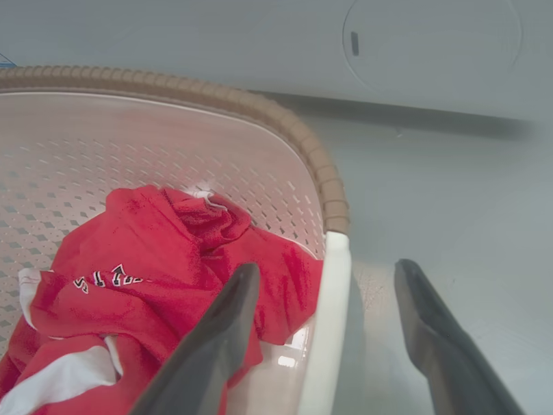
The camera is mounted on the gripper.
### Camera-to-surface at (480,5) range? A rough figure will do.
8 inches

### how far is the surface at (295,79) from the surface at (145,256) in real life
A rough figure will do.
8 inches

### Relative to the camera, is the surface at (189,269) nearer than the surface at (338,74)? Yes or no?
yes

